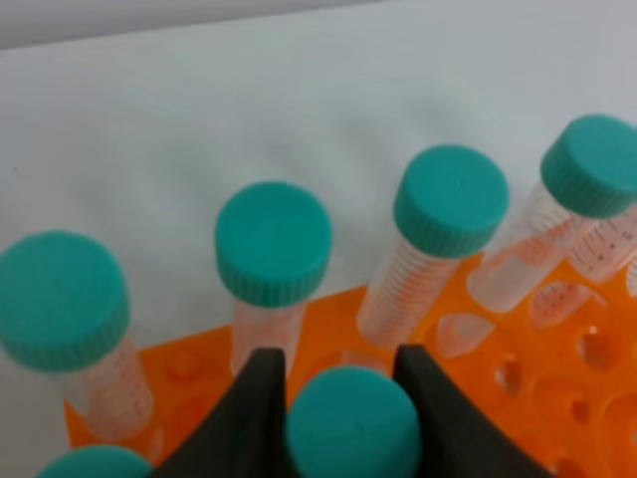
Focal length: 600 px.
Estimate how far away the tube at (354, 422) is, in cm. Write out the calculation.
Actual size: about 2.0 cm
Endpoints: (287, 422), (418, 422)
Size in the image = 418 - 287 = 131 px
Distance from the camera = focal length * actual size / size in the image = 600 * 2.0 / 131 = 9.2 cm
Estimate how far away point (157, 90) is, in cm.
27.9
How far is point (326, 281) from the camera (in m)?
0.240
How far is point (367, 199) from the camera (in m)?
0.264
